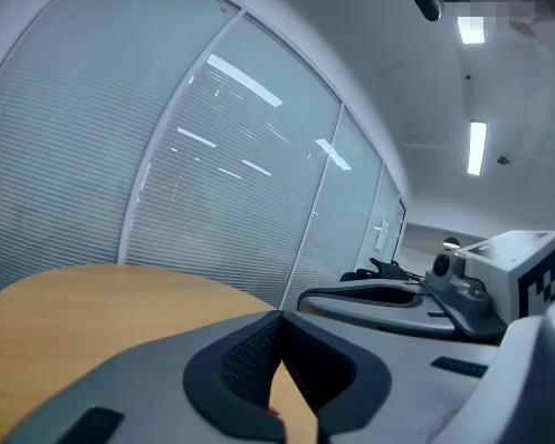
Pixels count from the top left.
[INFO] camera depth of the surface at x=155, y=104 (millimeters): 591
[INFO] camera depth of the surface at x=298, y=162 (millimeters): 1145
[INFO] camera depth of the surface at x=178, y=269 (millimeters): 793
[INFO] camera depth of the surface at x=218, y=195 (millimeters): 868
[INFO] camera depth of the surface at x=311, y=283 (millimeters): 1451
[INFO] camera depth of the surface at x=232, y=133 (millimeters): 849
